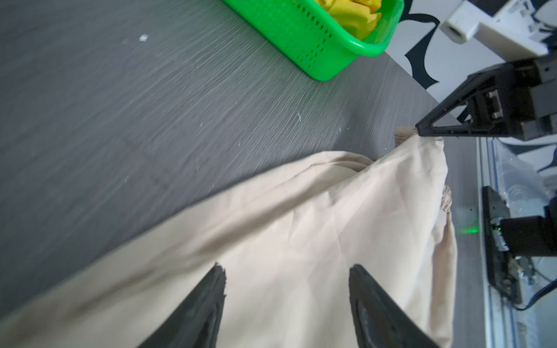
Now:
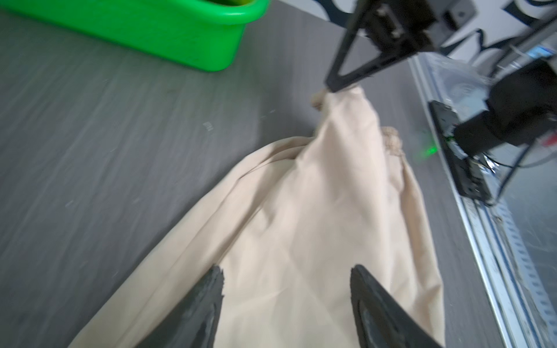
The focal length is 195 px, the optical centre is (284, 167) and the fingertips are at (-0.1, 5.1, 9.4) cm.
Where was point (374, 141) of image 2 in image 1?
[439, 186]
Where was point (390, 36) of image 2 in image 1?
[490, 115]
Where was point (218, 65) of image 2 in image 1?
[323, 77]
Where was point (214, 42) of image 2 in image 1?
[330, 58]
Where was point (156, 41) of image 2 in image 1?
[289, 42]
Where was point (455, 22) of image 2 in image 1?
[552, 128]
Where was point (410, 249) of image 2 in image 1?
[431, 294]
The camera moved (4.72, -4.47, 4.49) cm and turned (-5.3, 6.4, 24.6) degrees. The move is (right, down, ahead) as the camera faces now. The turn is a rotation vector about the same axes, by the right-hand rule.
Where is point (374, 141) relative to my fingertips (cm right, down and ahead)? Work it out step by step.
In image 1: (439, 186)
Lens distortion: small, but non-square pixels can throw off triangulation
Depth: about 19.5 cm
Right of the camera: about 8.9 cm
Down from the camera: about -2.4 cm
Offset = (right, down, depth) - fingertips = (8.9, -2.4, 19.5) - (-0.1, 5.1, 9.4) = (9.0, -7.5, 10.1) cm
If I closed now, would that point be between the fingertips? no
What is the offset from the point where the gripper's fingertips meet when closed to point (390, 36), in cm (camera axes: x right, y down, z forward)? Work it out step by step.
In image 1: (490, 115)
Lens distortion: small, but non-square pixels can throw off triangulation
Depth: about 17.5 cm
Right of the camera: about 9.4 cm
Down from the camera: about -10.9 cm
Offset = (right, down, depth) - fingertips = (9.4, -10.9, 17.5) - (-0.1, 5.1, 9.4) = (9.5, -16.0, 8.1) cm
If I closed now, would that point be between the fingertips? no
